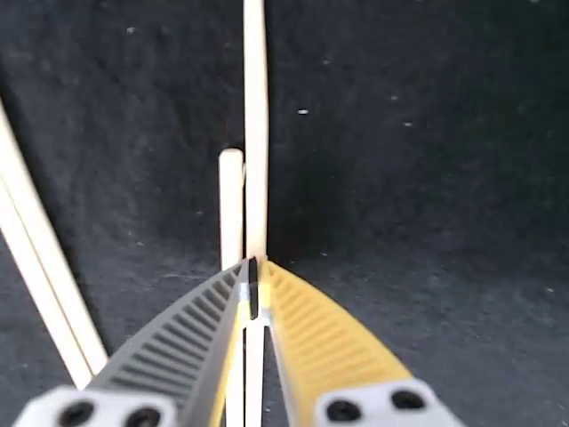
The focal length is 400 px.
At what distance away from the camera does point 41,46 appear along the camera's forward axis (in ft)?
0.34

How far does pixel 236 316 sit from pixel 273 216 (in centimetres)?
3.0

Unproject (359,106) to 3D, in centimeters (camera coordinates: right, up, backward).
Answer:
(2.2, 2.6, -10.5)

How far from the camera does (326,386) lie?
8.3 centimetres

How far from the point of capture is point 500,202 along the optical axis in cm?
11.4

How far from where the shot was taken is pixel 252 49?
0.10 metres

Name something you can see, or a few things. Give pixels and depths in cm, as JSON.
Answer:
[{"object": "black bench", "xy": [427, 178], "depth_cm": 11.2}, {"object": "wooden chopstick", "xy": [255, 133], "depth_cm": 10.9}]

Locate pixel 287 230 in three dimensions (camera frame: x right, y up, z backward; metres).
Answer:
(0.004, -0.007, -0.121)

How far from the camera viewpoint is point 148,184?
0.383ft

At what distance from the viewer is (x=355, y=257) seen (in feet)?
0.41

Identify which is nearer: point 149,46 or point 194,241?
point 149,46

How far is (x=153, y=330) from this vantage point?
3.70 inches

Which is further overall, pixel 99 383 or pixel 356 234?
pixel 356 234

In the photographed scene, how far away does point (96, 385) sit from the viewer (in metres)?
0.08

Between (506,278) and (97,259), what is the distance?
12.7 centimetres

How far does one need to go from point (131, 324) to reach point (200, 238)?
4.3 centimetres

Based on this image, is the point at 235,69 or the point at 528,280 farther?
the point at 528,280
